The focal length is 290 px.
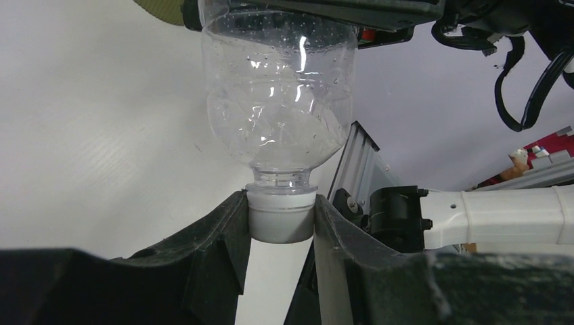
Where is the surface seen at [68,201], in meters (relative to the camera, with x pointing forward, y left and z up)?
(0.251, 0.193, -0.031)

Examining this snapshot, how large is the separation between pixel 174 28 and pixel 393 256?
0.445m

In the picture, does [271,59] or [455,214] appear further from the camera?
[455,214]

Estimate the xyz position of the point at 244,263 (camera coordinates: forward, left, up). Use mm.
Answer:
(128, 20, -43)

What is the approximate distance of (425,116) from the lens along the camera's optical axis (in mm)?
635

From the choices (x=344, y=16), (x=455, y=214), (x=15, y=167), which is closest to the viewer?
(x=344, y=16)

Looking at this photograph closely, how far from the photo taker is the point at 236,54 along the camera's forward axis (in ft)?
0.391

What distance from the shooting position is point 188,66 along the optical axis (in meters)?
0.403

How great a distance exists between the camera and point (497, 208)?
347mm

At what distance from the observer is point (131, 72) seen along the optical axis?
0.340 metres

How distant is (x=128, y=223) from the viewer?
0.277 m

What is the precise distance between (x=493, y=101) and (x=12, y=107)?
0.725m

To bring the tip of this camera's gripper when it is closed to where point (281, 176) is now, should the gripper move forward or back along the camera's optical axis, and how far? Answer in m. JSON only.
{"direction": "back", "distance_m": 0.020}

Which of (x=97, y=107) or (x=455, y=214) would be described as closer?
(x=97, y=107)

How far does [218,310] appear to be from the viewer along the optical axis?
0.282 ft

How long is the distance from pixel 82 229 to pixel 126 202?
0.043m

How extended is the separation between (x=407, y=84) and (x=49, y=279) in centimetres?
65.8

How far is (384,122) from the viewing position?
672 millimetres

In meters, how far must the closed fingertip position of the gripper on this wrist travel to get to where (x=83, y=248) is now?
0.204

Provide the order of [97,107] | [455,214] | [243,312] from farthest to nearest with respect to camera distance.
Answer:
[455,214], [243,312], [97,107]

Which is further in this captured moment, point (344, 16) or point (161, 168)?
point (161, 168)

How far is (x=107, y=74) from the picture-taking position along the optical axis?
1.047 feet

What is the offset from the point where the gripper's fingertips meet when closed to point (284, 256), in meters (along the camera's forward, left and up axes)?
(0.242, 0.004, -0.105)

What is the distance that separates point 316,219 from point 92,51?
1.092 ft

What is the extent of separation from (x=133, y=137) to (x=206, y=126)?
0.093 meters

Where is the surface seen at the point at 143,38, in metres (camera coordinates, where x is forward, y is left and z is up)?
(0.370, 0.187, 0.161)

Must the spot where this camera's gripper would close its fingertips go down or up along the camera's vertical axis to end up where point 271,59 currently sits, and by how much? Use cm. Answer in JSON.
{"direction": "up", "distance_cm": 5.9}
